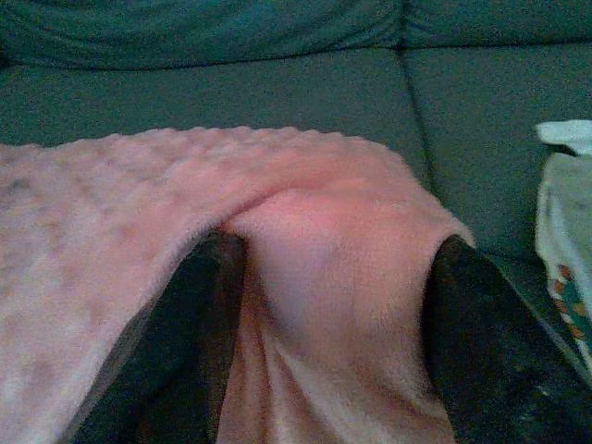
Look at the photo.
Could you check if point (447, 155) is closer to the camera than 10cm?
no
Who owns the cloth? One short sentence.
I can't tell from the photo who owns the cloth.
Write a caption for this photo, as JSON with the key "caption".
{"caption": "Two dark gripper fingers over a soft pink textured cloth on a dark blue-green sofa"}
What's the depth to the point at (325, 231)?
8.5cm
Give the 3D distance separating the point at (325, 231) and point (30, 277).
8.4cm
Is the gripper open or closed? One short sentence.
The gripper is open, with its two fingers spread apart.
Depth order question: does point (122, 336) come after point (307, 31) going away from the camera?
no
